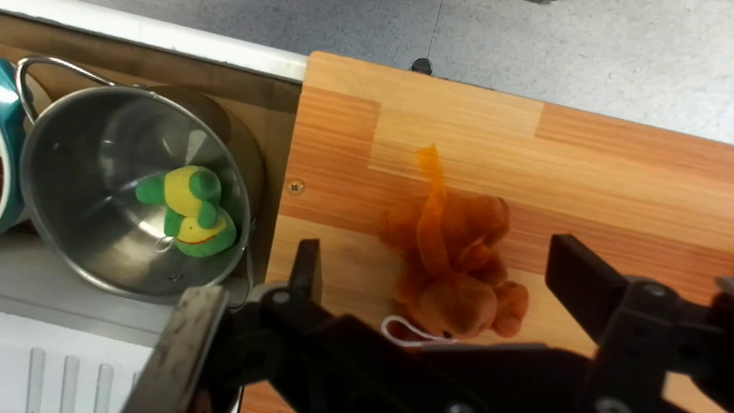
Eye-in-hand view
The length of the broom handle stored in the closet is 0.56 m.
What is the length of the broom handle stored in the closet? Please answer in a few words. 0.56 m
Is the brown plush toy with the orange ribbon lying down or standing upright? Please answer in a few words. Lying down
How far from the camera would you say the metal pot located at [85, 171] is in meters? about 0.277 m
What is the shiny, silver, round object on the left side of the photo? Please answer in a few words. A metal pot
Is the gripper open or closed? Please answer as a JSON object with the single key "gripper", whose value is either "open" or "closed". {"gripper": "open"}
